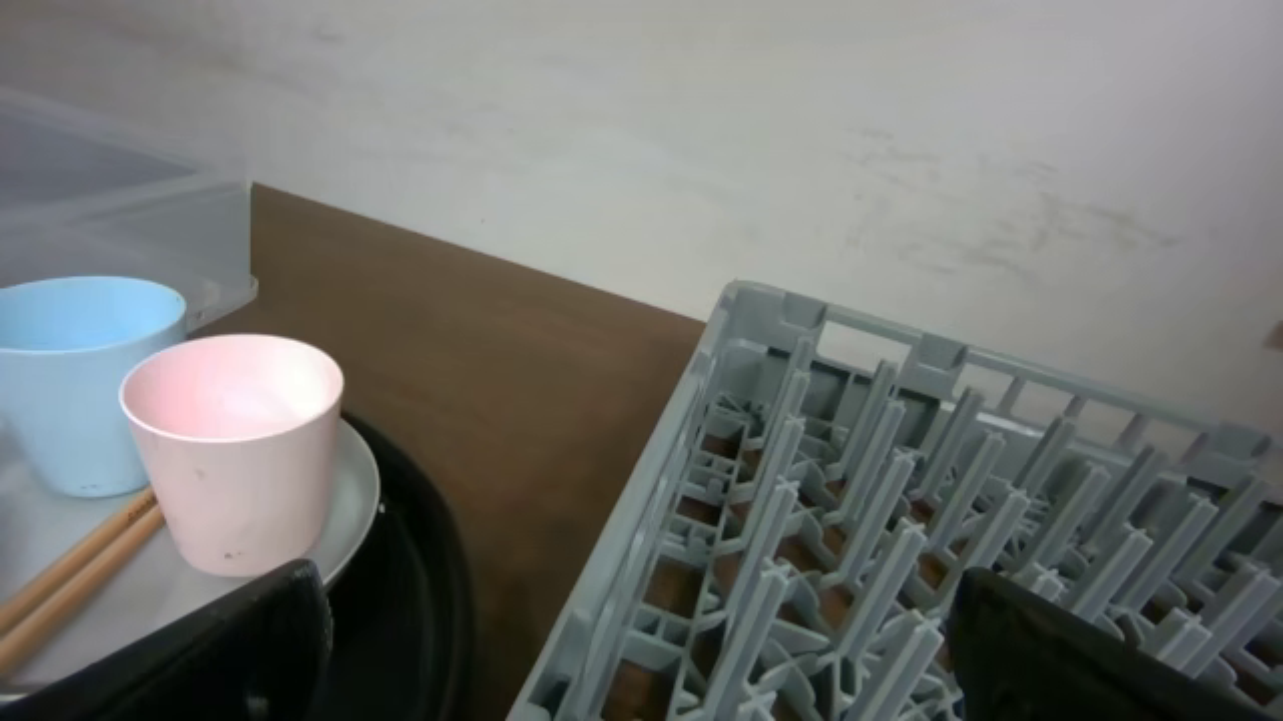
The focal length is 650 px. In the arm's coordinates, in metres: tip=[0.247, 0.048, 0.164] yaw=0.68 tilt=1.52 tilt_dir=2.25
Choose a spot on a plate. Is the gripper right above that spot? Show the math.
Plate: at (157, 589)
Where the gripper would land: below the image
Error right in the image ≈ -0.171 m
Error up in the image ≈ 0.123 m
Image right, in the arm's axes = (cos(yaw), sin(yaw)) = (cos(0.68), sin(0.68)) = (0.778, 0.629)
Image up, in the arm's axes = (-sin(yaw), cos(yaw)) = (-0.629, 0.778)
Move = error right * image right + error up * image up = -0.171 * (0.778, 0.629) + 0.123 * (-0.629, 0.778) = (-0.210, -0.012) m
New position = tip + move = (0.247, 0.048) + (-0.210, -0.012) = (0.037, 0.036) m
Length of the move = sqrt((-0.210)^2 + (-0.012)^2) = 0.210 m
Lined up (within 0.02 m)? 0.210 >= 0.02, so no
